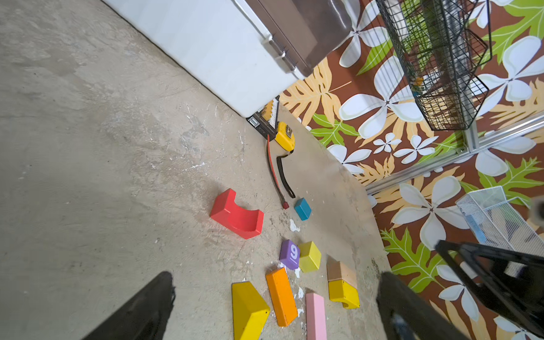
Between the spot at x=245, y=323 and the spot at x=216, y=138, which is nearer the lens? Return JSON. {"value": "spot at x=245, y=323"}
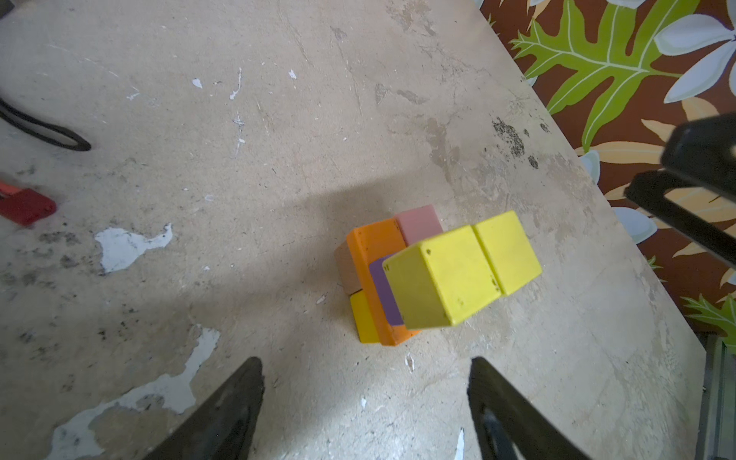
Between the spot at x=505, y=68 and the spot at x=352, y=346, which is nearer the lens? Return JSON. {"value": "spot at x=352, y=346"}
